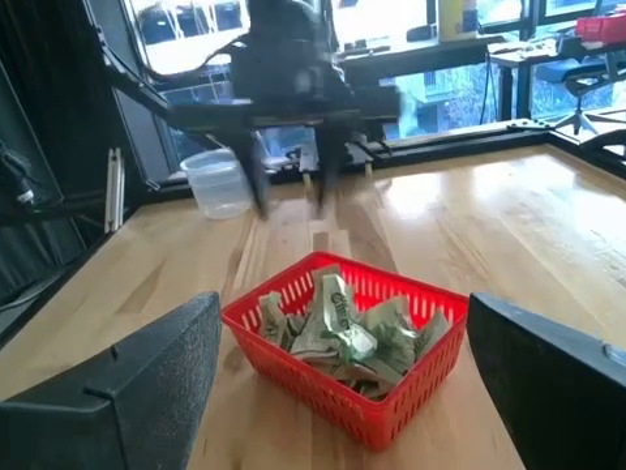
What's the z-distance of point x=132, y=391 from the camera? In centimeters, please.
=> 6.3 cm
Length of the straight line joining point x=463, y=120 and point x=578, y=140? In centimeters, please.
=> 243.0 cm
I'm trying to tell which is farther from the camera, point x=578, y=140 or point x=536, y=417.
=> point x=578, y=140
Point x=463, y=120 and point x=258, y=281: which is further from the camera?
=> point x=463, y=120
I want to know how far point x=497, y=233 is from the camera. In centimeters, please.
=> 47.8 cm
